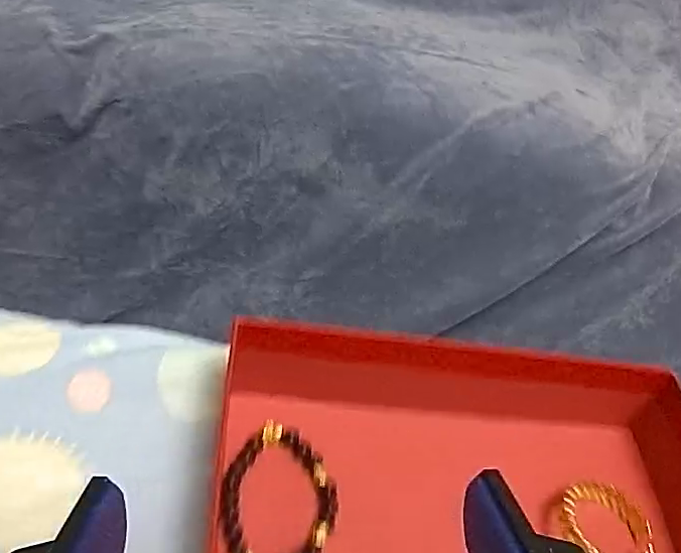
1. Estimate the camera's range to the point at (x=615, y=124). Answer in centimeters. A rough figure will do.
78 cm
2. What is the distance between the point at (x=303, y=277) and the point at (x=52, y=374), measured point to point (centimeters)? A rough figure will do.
47 cm
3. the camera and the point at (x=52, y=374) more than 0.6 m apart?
No
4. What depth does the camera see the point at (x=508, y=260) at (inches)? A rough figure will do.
29 in
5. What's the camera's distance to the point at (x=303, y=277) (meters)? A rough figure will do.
0.74 m
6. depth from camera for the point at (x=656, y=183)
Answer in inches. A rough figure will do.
29 in
